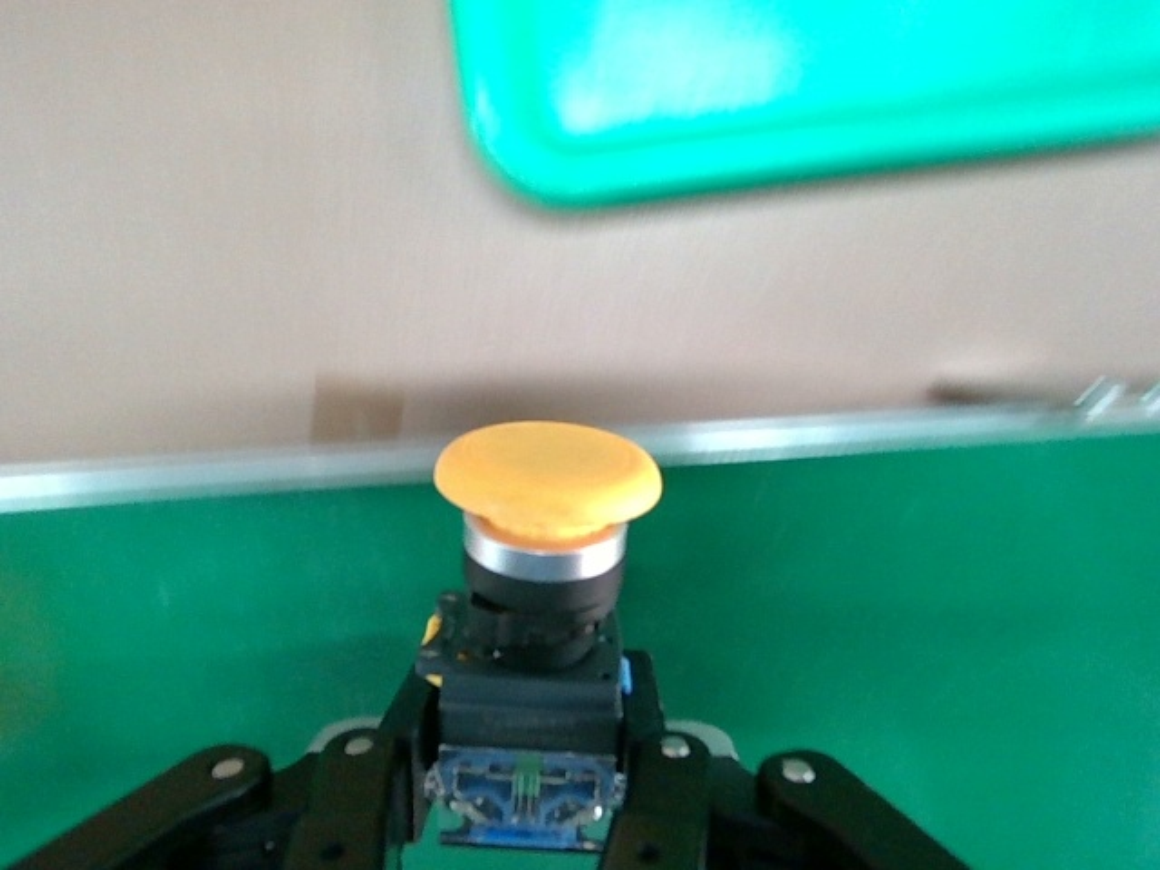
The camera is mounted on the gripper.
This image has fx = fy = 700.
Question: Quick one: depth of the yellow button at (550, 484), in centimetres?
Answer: 12.3

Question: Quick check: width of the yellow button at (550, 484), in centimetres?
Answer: 4.0

